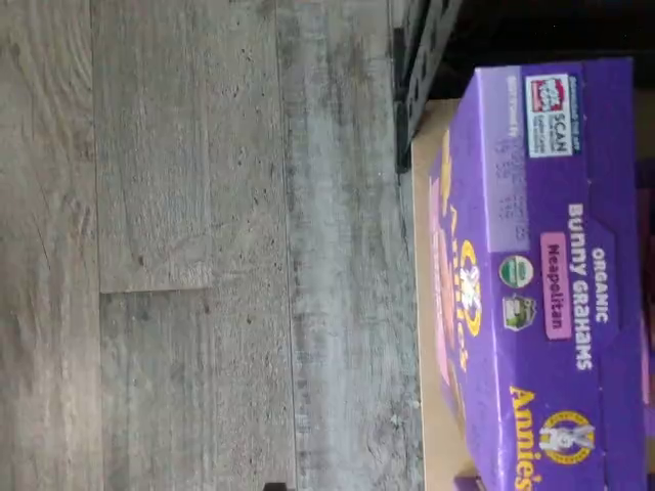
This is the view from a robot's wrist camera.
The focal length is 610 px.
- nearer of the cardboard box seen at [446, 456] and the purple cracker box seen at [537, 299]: the purple cracker box
